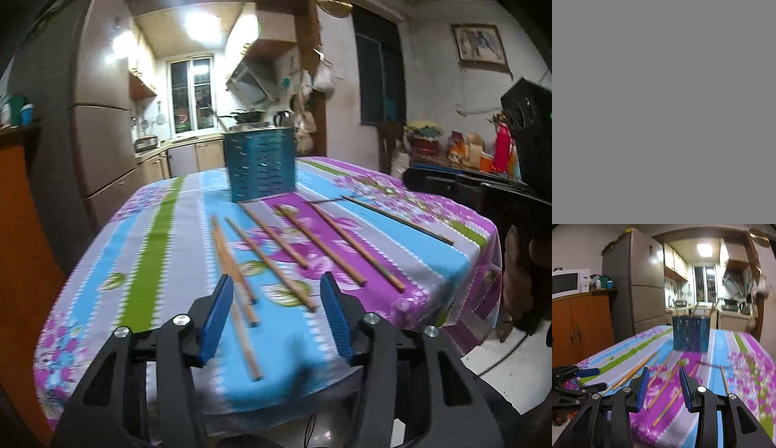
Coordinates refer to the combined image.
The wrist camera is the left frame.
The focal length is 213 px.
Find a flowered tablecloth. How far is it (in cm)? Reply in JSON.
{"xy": [156, 247], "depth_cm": 27.4}
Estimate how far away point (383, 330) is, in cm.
6.6
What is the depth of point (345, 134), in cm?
149.4
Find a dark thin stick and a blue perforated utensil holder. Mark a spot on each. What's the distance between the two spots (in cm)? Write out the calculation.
Dark thin stick: at (397, 218), depth ≈ 29.9 cm
Blue perforated utensil holder: at (259, 165), depth ≈ 38.1 cm
Offset in the image plane ≈ 24.6 cm
Depth offset = 38.1 − 29.9 = 8.2 cm
Total distance = √(offset in the image plane² + depth offset²) = √(24.6² + 8.2²) = 25.9 cm
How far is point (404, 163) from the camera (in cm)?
155.2
